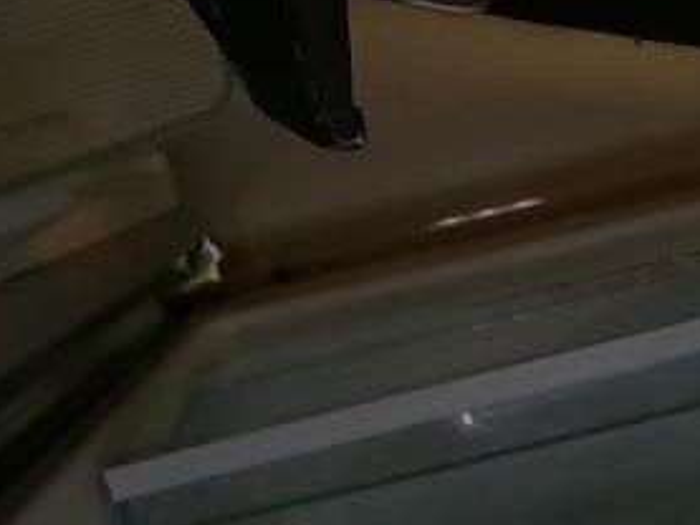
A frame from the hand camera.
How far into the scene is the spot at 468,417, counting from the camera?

Estimated at 33.3 centimetres.

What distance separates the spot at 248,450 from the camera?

33.4 centimetres or so.

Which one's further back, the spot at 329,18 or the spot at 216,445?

The spot at 216,445 is the more distant one.

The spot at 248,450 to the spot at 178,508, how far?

Straight line: 3.2 centimetres.

